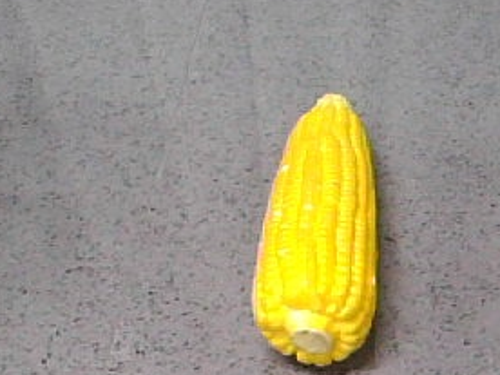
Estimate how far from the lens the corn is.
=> Close to 37 centimetres.
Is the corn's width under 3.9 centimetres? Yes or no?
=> no
